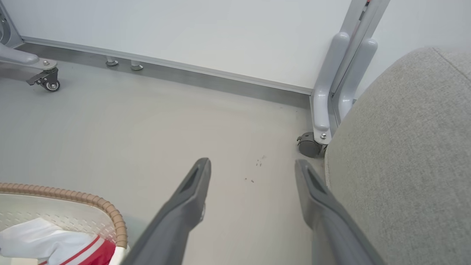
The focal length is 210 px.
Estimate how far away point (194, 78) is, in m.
0.71
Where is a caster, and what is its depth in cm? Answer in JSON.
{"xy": [311, 148], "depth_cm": 50.8}
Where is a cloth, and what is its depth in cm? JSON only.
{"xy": [73, 254], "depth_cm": 25.4}
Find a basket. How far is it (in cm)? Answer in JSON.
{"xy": [13, 203], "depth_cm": 24.5}
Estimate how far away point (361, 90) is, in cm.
57.6
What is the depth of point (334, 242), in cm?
6.6
